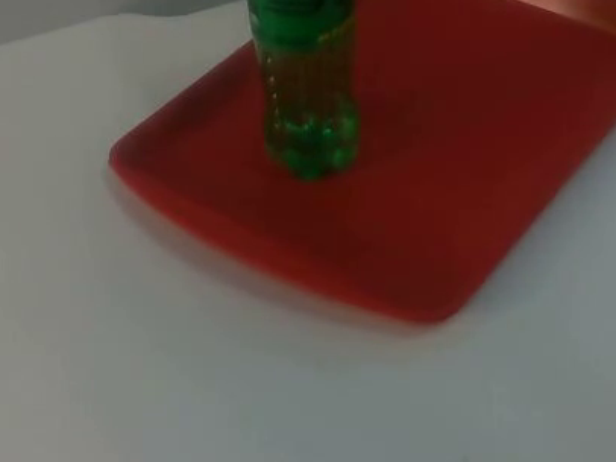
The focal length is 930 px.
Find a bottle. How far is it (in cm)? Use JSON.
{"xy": [302, 5], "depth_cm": 49.7}
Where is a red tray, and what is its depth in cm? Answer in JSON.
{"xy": [498, 72], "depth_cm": 66.9}
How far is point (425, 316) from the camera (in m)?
0.507
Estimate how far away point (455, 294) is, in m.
0.524
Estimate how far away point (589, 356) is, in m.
0.505
